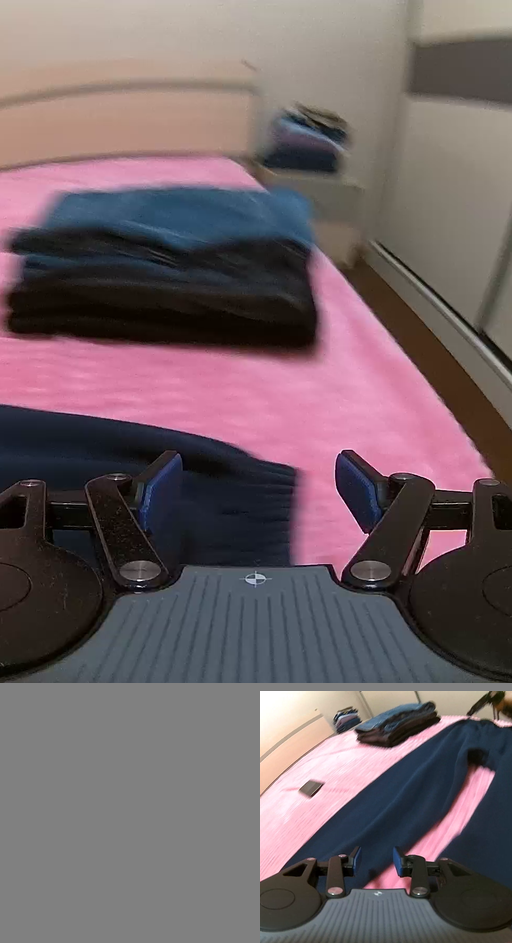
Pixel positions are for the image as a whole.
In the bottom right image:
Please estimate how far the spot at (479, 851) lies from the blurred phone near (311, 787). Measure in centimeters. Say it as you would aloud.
fifty-five centimetres
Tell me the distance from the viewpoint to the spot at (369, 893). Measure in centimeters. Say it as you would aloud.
six centimetres
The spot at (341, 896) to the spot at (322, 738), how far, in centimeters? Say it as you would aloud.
one hundred eighty-eight centimetres
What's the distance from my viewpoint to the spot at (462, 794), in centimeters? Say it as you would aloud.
twenty-two centimetres
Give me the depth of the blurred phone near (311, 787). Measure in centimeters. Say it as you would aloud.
forty-nine centimetres
